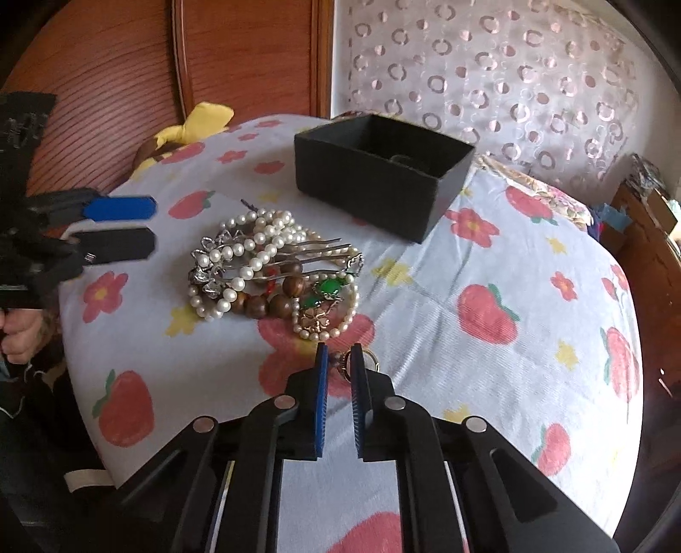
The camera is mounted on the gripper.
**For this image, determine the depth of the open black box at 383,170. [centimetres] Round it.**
16

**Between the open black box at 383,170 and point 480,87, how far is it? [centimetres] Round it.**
194

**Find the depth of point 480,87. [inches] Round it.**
48

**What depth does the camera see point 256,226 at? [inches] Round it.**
7

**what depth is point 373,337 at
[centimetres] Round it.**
14

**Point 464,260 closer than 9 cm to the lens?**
No

